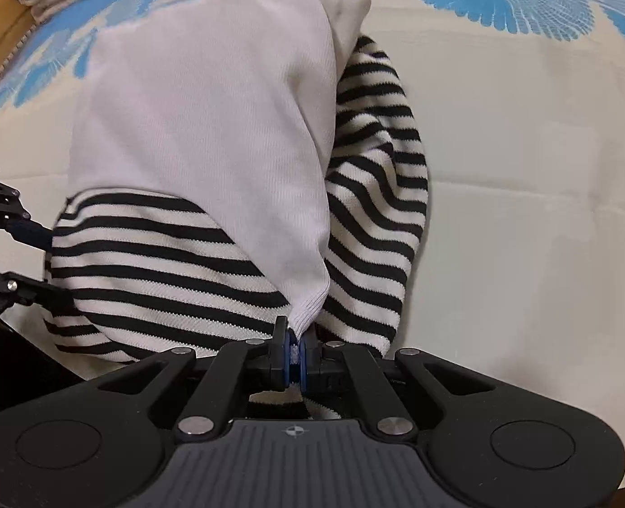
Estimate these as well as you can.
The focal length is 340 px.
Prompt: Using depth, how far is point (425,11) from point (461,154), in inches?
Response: ~7.9 inches

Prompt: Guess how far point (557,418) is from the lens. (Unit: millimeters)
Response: ~52 millimeters

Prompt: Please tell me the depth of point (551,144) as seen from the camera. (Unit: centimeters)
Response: ~20.7 centimeters

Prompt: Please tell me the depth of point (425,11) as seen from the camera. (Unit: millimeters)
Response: ~281 millimeters

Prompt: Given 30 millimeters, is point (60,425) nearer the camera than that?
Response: no

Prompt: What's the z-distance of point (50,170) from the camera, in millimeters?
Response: ~348 millimeters

